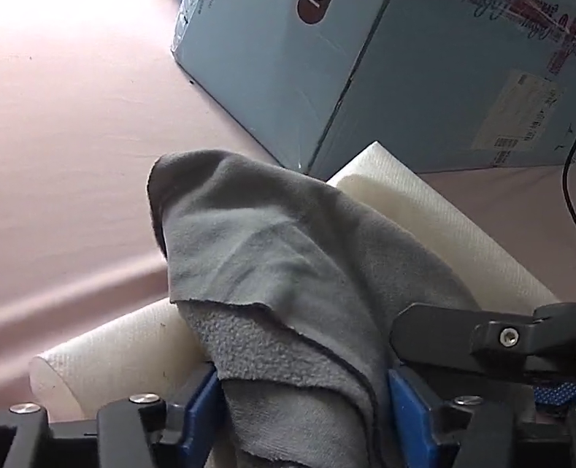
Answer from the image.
[request] What's the as-the-crow-flies distance from the point at 488,430 to the point at 452,336? I need it in metres. Tell me briefly.
[reply] 0.057 m or so.
[request] Does the camera see the point at 138,216 from a shorter distance than the point at 509,271? True or false?
[reply] False.
[request] please estimate depth for the point at 452,336
I need it in metres. Tell me briefly.
[reply] Its depth is about 0.145 m.
[request] Tell me the distance from the viewpoint to the point at 14,341. I need it in metres. Tell me briefly.
[reply] It's 0.172 m away.
[request] 0.31 m — is the point at 103,212 closer than that to the camera? True or false?
[reply] True.
[request] Camera-to-point at 206,199 range? I need it in metres. Tell me briefly.
[reply] Roughly 0.151 m.
[request] Is the point at 488,430 more than 0.04 m from where the picture was taken? True or false?
[reply] True.
